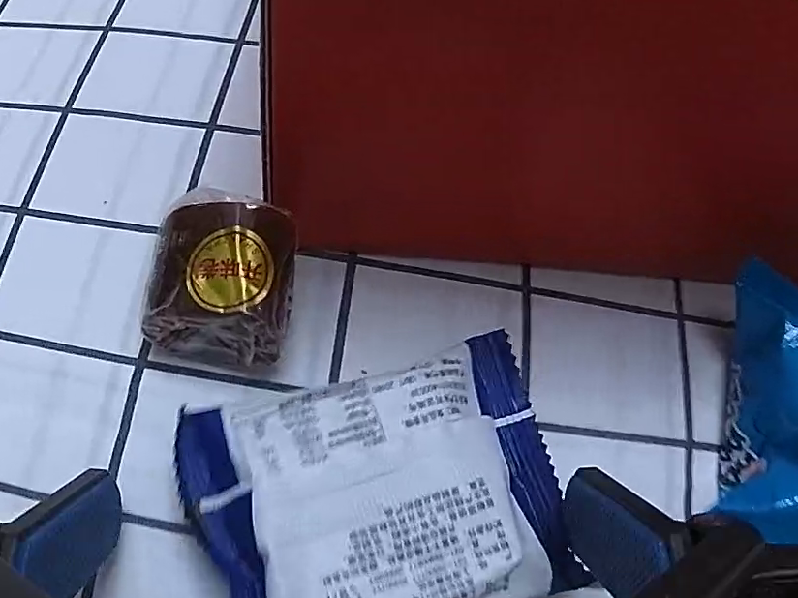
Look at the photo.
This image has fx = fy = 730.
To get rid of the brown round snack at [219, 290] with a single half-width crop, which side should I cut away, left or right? Left
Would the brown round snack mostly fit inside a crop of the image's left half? Yes
